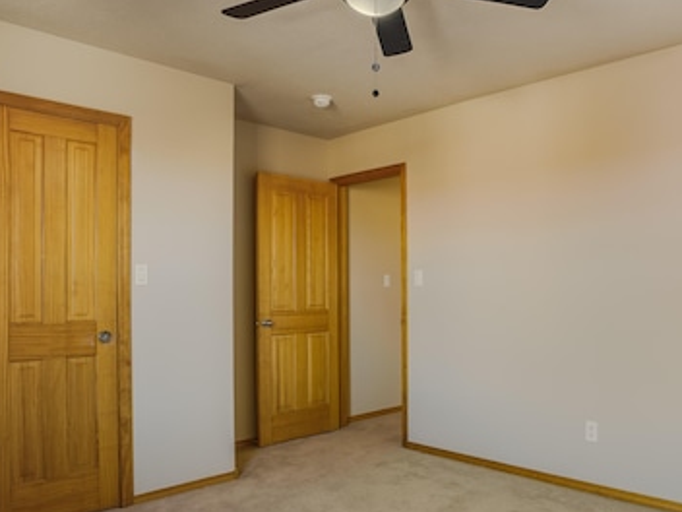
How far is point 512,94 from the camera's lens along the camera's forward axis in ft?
12.4

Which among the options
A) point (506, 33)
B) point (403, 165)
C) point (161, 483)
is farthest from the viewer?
point (403, 165)

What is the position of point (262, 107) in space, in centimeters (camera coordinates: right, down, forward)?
(-55, -108, 438)

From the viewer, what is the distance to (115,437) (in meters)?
3.35

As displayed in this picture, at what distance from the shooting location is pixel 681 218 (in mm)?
2908

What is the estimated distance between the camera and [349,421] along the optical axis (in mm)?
5094

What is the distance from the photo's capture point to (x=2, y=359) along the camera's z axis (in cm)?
304

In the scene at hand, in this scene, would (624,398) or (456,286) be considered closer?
(624,398)

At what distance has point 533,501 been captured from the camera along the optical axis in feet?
10.1

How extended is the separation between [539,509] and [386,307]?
272 cm

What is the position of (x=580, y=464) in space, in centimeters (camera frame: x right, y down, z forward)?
(145, 126, 324)

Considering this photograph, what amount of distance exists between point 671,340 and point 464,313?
142 cm

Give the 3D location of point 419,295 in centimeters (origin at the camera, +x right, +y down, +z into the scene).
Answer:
(61, 31, 431)

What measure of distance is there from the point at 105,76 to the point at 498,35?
85.9 inches

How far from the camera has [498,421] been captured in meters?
3.71

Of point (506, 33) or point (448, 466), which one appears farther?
point (448, 466)

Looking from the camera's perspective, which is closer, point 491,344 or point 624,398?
point 624,398

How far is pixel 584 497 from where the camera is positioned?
3.11 m

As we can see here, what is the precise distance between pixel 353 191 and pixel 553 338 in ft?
8.08

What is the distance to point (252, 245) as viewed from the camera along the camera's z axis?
4704 mm

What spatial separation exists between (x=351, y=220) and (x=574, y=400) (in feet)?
8.58

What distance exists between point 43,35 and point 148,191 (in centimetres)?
91

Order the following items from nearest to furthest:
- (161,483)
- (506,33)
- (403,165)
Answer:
1. (506,33)
2. (161,483)
3. (403,165)
